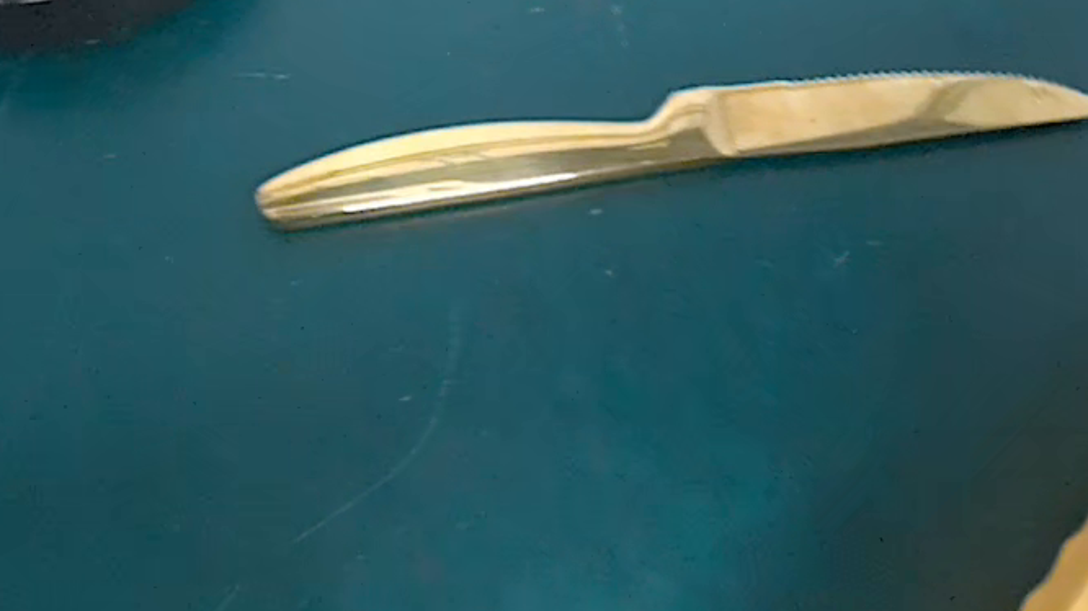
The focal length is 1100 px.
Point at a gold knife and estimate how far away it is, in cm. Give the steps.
Location: (850, 111)
Edge pixels: (258, 190), (1050, 81)
Apparent span = √((1050 - 258)² + (190 - 81)²) = 799 px
Actual span ≈ 20.3 cm
Depth = focal length × actual span / apparent span = 1100 × 20.3 / 799 = 27.9 cm
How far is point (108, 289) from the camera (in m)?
0.238
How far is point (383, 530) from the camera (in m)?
0.228
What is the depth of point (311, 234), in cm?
24.9
